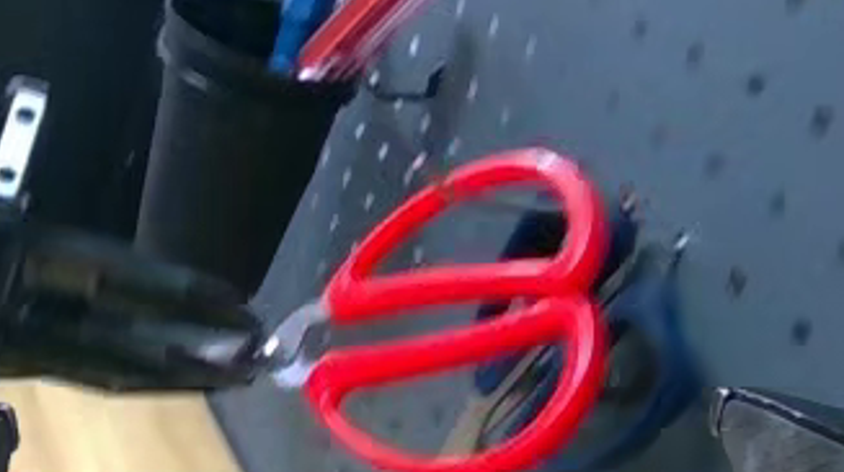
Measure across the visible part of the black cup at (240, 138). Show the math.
True span: about 6.6 cm
Endpoints: (160, 100), (311, 172)
Apparent span = sqrt((311 - 160)^2 + (172 - 100)^2) = 167 px
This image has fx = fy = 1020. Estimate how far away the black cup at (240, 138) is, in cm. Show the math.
Distance from the camera = focal length * true span / apparent span = 1020 * 6.6 / 167 = 40.3 cm
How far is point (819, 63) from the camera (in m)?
0.25
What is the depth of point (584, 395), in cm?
24.3
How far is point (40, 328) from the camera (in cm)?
27.6
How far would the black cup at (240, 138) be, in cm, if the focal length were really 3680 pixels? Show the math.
Distance from the camera = focal length * true span / apparent span = 3680 * 6.6 / 167 = 145.4 cm
